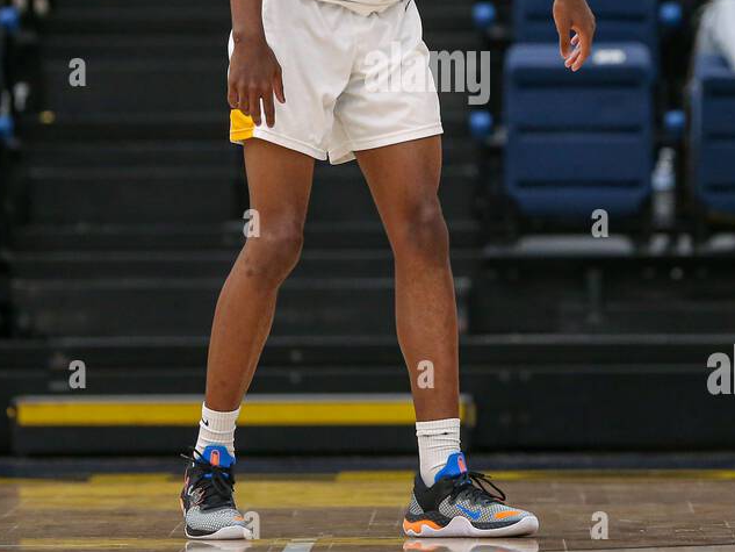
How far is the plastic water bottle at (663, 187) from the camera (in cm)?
753.1
